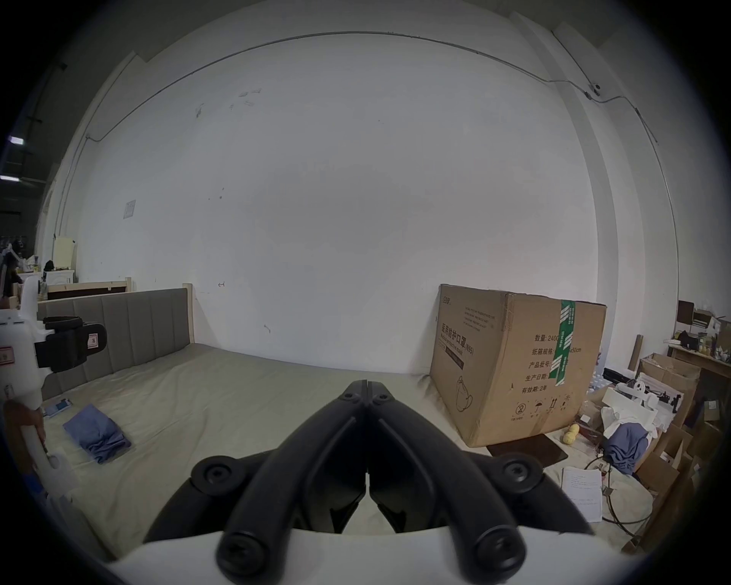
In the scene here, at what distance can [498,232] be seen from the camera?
1057mm

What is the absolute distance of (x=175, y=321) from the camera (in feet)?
3.153

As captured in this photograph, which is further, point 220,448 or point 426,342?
point 426,342

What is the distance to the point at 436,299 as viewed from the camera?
3.619 feet

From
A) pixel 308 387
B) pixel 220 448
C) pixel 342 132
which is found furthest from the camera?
pixel 342 132

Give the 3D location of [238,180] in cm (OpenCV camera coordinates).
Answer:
(-78.2, -69.2, 107.0)

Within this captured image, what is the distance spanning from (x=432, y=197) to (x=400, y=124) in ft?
1.700

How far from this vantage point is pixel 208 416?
51.3 cm

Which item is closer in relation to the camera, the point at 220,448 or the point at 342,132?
the point at 220,448

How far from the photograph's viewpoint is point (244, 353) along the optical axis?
1.134m

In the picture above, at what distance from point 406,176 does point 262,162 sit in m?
0.857

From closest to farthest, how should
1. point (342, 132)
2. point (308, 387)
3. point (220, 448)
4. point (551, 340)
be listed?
point (220, 448) → point (551, 340) → point (308, 387) → point (342, 132)

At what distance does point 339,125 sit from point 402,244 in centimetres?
82.3

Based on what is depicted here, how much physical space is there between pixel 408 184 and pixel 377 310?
698mm

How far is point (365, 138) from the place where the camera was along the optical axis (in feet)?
3.429

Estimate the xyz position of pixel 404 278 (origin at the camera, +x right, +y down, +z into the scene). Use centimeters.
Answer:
(20.0, -7.5, 109.9)

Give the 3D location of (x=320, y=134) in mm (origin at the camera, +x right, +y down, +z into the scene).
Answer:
(-263, -936, 1046)

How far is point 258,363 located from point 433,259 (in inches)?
42.43

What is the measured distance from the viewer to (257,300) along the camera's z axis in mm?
1121

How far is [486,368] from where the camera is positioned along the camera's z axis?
545mm

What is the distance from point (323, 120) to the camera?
1039 mm

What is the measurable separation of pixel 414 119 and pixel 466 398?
147.2 cm

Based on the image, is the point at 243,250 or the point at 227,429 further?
the point at 243,250
